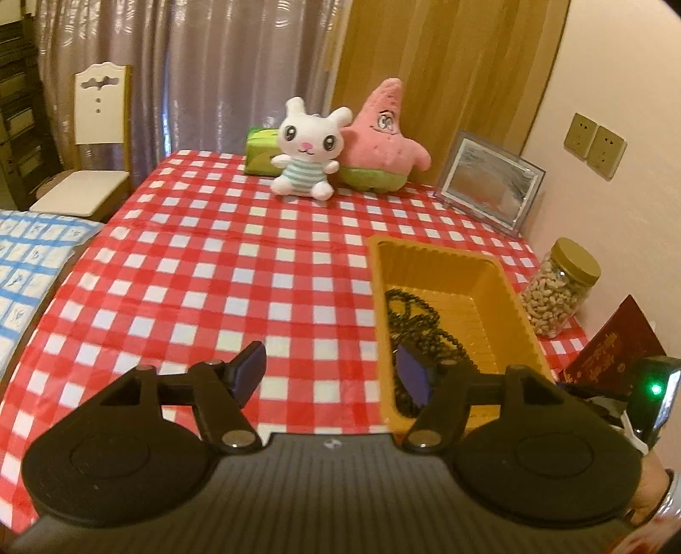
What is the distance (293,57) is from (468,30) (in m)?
0.948

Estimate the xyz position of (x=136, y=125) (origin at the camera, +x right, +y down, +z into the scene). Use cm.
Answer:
(-102.4, -75.4, 130.3)

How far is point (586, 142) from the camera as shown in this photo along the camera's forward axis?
0.447m

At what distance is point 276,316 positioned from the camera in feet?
1.219

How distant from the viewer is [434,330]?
37.1 centimetres

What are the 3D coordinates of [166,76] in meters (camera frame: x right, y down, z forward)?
(-0.814, -0.948, 1.185)

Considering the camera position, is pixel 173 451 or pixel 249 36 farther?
pixel 249 36

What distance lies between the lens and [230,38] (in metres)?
1.094

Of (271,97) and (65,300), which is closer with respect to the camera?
(65,300)

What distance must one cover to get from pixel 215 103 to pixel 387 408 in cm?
153.8

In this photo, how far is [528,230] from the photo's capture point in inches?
25.61

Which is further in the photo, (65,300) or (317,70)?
(317,70)

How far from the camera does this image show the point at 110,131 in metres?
1.073

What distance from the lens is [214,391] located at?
7.9 cm

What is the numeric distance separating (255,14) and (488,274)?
143.4 cm

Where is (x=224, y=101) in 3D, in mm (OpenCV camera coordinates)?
(-521, -809, 1309)

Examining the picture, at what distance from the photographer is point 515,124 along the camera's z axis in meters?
0.627

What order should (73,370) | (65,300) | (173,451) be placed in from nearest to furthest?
(173,451), (73,370), (65,300)

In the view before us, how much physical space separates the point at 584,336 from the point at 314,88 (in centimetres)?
138.7

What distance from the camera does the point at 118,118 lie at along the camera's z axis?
104.0cm

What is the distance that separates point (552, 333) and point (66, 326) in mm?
683

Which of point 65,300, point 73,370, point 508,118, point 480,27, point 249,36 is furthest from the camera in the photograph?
point 249,36

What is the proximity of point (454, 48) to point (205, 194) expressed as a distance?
59.7 cm
